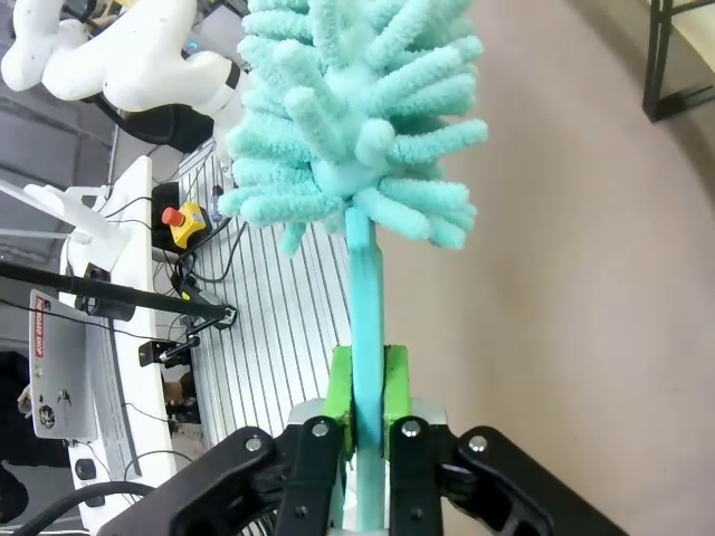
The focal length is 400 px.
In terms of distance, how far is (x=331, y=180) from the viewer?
0.102 meters

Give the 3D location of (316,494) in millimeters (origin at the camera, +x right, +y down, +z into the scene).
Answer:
(-9, 47, 77)

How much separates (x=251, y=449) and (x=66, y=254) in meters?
1.393

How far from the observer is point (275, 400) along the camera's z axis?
27.28 inches

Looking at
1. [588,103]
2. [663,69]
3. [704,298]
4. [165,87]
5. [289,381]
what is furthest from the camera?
[289,381]

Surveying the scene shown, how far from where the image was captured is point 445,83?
3.78 inches

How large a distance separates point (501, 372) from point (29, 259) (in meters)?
3.157

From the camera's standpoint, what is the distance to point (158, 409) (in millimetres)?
703

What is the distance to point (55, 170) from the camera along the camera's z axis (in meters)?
2.749

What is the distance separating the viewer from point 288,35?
0.103 m

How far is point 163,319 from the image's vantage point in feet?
2.624

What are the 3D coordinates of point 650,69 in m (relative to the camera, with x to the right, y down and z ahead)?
(0.286, -0.201, 0.280)

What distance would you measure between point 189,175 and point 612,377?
101.2 centimetres

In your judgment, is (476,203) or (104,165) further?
(104,165)

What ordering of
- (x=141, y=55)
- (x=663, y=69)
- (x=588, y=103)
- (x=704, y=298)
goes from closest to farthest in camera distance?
1. (x=663, y=69)
2. (x=704, y=298)
3. (x=588, y=103)
4. (x=141, y=55)

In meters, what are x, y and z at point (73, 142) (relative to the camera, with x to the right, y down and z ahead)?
(-2.640, -1.241, 2.949)

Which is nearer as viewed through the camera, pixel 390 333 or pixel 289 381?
pixel 390 333

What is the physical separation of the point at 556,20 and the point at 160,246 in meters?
0.910

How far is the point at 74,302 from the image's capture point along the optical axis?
37.59 inches

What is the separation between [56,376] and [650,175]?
3.753ft

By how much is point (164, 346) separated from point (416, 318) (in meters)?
0.565

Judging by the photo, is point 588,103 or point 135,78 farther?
point 135,78

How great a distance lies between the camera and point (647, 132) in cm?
34.5
